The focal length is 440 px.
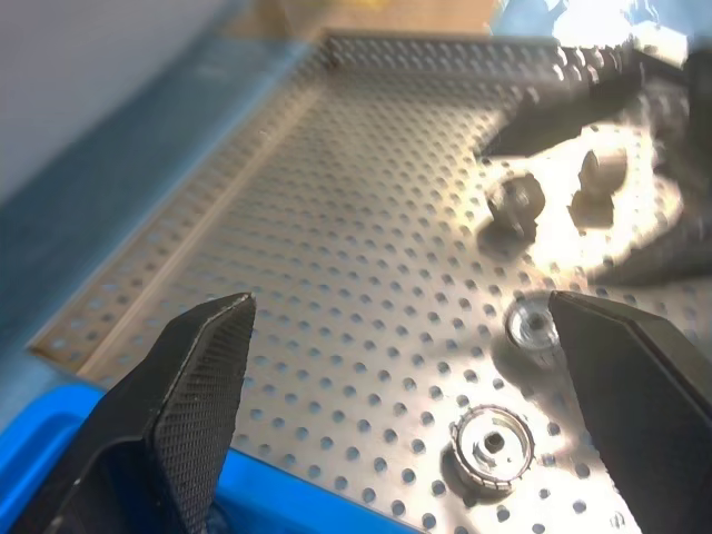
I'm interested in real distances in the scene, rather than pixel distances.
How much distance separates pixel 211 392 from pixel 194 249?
0.912 ft

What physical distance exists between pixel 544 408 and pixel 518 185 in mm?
140

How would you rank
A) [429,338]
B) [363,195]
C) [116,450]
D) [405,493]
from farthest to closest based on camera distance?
[363,195], [429,338], [405,493], [116,450]

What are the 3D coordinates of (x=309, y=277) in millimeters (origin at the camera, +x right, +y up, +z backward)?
(-31, -6, -295)

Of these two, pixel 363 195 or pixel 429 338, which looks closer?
pixel 429 338

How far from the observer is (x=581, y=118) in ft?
0.657

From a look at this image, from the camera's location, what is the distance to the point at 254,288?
29.9 cm

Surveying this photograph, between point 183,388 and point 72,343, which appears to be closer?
point 183,388

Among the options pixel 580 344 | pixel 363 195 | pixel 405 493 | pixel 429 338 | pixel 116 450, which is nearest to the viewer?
pixel 116 450

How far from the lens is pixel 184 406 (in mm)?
66

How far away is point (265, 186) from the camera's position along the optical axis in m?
0.364

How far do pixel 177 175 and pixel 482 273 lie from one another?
0.283 meters

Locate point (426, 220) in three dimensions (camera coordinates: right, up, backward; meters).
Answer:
(0.050, 0.034, -0.307)

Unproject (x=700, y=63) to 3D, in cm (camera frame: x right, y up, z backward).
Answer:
(13.0, 7.7, -16.1)

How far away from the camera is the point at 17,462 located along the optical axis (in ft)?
0.592

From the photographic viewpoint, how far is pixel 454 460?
0.687 ft

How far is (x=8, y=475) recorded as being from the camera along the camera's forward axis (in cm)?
17.8

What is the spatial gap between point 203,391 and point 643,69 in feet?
0.666

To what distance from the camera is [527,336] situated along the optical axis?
23.6 centimetres

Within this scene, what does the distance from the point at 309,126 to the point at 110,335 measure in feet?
0.800

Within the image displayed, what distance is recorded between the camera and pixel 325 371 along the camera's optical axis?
0.823 feet

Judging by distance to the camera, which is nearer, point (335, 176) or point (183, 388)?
point (183, 388)

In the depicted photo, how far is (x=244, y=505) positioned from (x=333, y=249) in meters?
0.181
